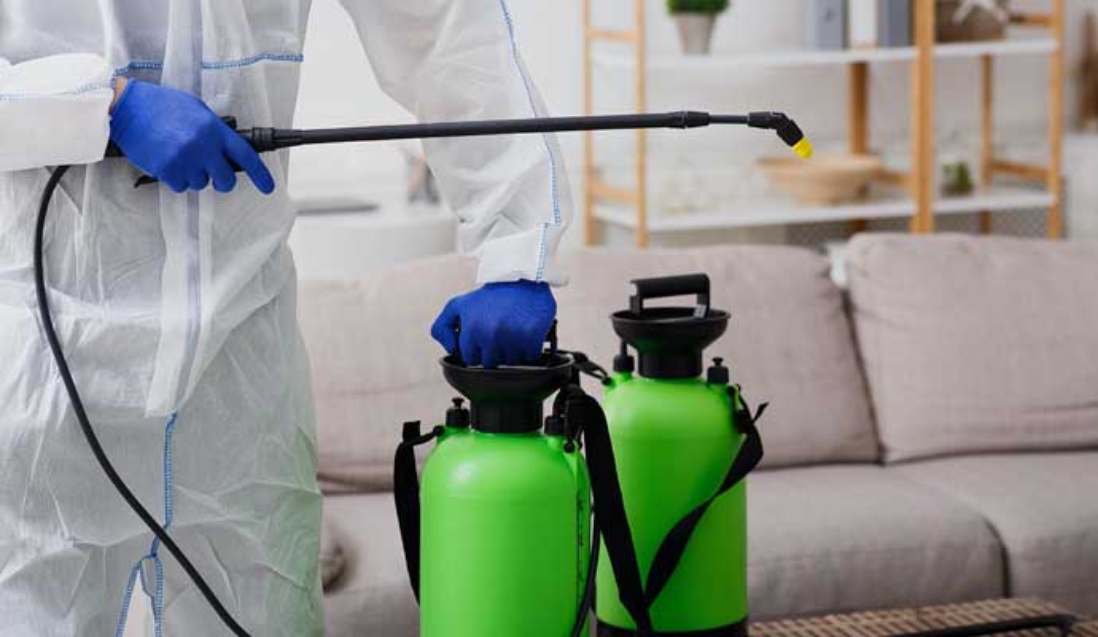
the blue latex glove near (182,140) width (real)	0.09 metres
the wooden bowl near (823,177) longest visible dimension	0.26 metres
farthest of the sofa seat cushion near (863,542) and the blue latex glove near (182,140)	the sofa seat cushion
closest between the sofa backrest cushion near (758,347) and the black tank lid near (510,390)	the black tank lid
